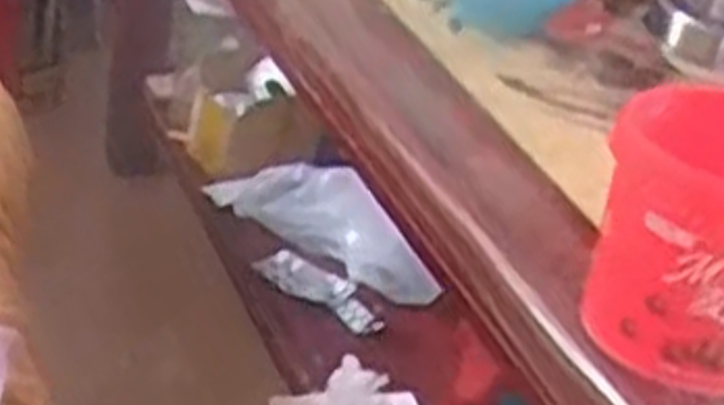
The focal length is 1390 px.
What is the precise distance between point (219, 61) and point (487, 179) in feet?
2.486

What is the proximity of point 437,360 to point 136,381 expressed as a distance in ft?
1.047

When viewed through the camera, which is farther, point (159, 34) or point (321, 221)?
point (159, 34)

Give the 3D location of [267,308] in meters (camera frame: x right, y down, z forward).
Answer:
(-0.100, 0.113, 1.469)

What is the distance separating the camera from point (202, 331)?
4.878 feet

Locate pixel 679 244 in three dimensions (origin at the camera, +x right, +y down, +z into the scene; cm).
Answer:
(16.3, 2.2, 73.2)

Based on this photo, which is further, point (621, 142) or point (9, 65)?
point (9, 65)

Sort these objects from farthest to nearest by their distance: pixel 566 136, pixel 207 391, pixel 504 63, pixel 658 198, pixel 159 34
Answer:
1. pixel 159 34
2. pixel 207 391
3. pixel 504 63
4. pixel 566 136
5. pixel 658 198

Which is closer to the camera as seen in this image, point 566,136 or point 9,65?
point 566,136

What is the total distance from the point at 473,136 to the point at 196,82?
763mm

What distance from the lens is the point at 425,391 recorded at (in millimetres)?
1363

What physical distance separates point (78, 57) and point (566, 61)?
1079 mm

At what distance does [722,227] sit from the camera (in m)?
0.736

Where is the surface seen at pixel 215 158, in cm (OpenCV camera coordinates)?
(-17.3, -5.2, 163.2)

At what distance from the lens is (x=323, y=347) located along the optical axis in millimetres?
1442

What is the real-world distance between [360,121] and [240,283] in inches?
19.05

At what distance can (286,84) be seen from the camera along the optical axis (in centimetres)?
158.7

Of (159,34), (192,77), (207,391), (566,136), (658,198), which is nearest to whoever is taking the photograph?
(658,198)

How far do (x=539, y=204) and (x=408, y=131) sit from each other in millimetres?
117

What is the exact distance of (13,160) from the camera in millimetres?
1094

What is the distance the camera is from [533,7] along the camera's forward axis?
46.59 inches

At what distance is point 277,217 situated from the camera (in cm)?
150.9

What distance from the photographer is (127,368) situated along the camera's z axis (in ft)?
4.758
